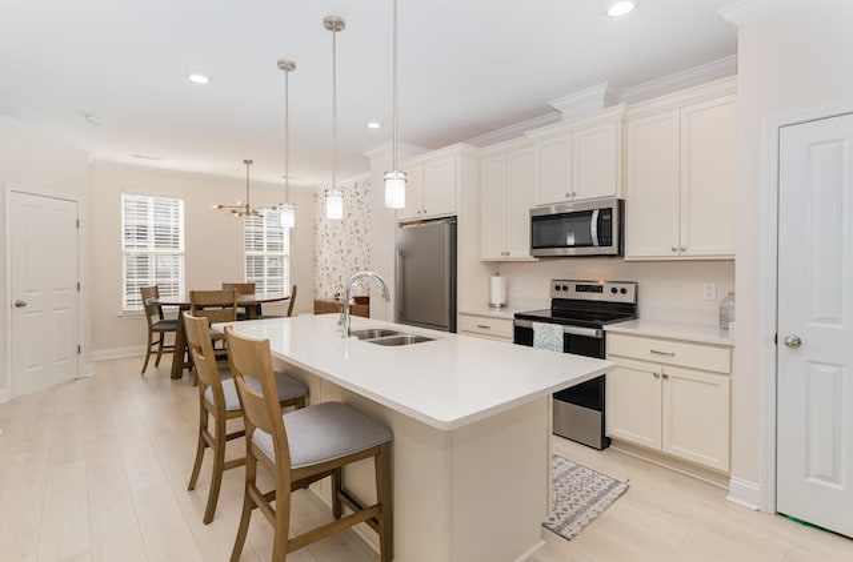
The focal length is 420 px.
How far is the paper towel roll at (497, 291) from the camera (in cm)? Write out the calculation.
Edges: (498, 274), (498, 308)
True size ≈ 32.2 cm
Size in pixels = 308 - 274 = 34 px
Depth = focal length * true size / size in pixels = 420 * 32.2 / 34 = 397.8 cm
